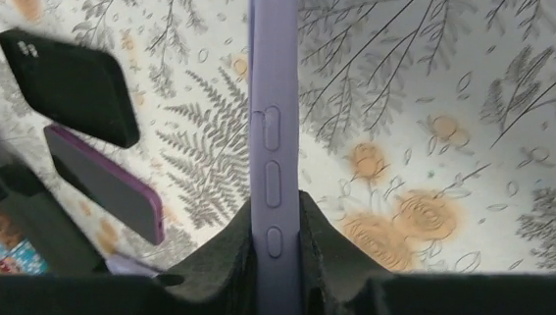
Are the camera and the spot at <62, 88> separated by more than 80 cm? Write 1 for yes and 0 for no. 0
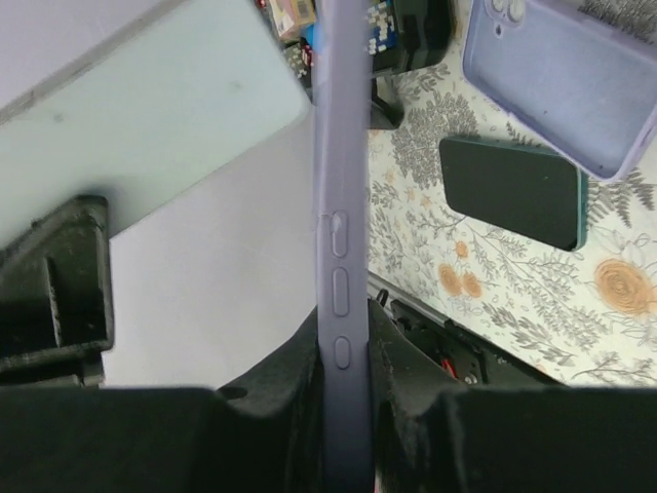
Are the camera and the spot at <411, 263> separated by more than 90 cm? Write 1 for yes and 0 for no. 0
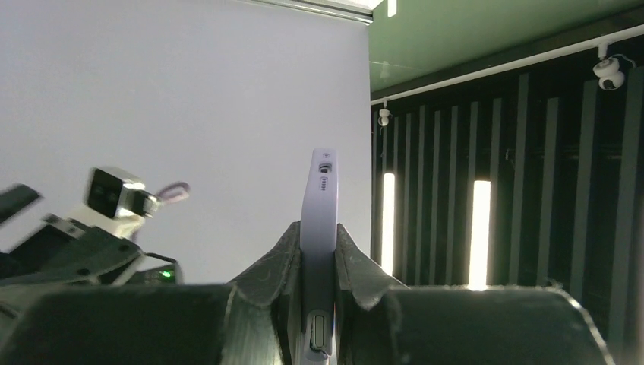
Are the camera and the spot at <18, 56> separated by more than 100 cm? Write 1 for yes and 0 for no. 0
